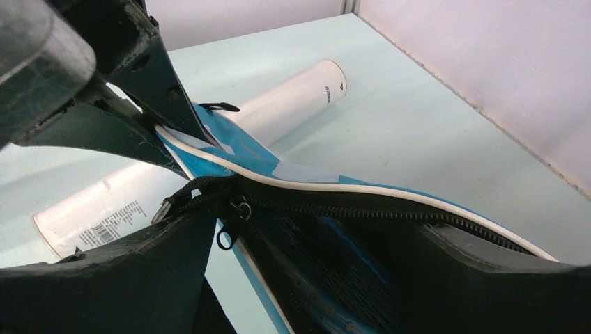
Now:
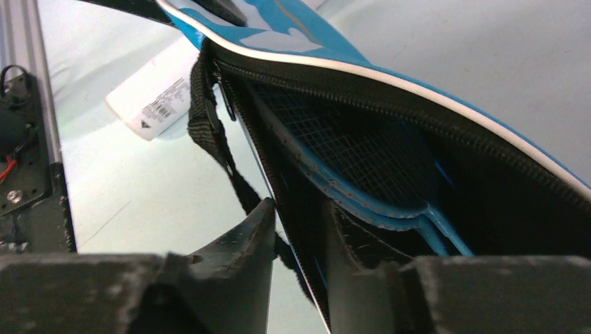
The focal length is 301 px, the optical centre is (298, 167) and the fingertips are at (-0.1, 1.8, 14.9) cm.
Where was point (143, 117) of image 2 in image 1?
[79, 242]
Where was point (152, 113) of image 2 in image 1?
[91, 238]
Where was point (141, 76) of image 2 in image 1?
[87, 196]
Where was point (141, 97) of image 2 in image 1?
[80, 219]
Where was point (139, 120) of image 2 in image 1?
[73, 245]
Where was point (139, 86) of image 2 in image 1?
[82, 207]
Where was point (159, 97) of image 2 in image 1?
[105, 220]
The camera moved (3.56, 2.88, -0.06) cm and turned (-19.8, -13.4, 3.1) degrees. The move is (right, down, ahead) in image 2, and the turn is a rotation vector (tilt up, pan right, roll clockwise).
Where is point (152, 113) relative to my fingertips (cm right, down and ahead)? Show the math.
Match in image 1: (91, 238)
Lens distortion: small
Corrected for the turn = (91, 238) rotated by (19.8, 13.4, -3.1) degrees = (186, 138)
Disparity in x = 186 − 152 = 34 px
Pixels from centre = 186 − 298 = -112 px
Depth = (focal length × move right − pixels from centre × move ahead) ÷ disparity = (301 × 3.56 − (-112) × (-0.06)) ÷ 34 = (1071.56 − 6.72) ÷ 34 = 1064.84 ÷ 34 = 31.3 cm
Right of the camera = (x − centre x) × depth ÷ focal length = (152 − 298) × 31.3 ÷ 301 = -15.2 cm
Down from the camera = (y − centre y) × depth ÷ focal length = (113 − 167) × 31.3 ÷ 301 = -5.6 cm
From the fingertips = (right, down, depth) − fingertips = (-15.2, -5.6, 31.3) − (-0.1, 1.8, 14.9) = (-15.1, -7.4, 16.4) cm
Is that point where the fingertips would close? no
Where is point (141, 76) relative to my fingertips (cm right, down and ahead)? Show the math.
Match in image 1: (87, 196)
Lens distortion: small
Corrected for the turn = (87, 196) rotated by (19.8, 13.4, -3.1) degrees = (175, 101)
Disparity in x = 175 − 141 = 34 px
Pixels from centre = 175 − 298 = -123 px
Depth = (focal length × move right − pixels from centre × move ahead) ÷ disparity = (301 × 3.56 − (-123) × (-0.06)) ÷ 34 = (1071.56 − 7.38) ÷ 34 = 1064.18 ÷ 34 = 31.3 cm
Right of the camera = (x − centre x) × depth ÷ focal length = (141 − 298) × 31.3 ÷ 301 = -16.3 cm
Down from the camera = (y − centre y) × depth ÷ focal length = (76 − 167) × 31.3 ÷ 301 = -9.5 cm
From the fingertips = (right, down, depth) − fingertips = (-16.3, -9.5, 31.3) − (-0.1, 1.8, 14.9) = (-16.2, -11.3, 16.4) cm
Is that point where the fingertips would close? no
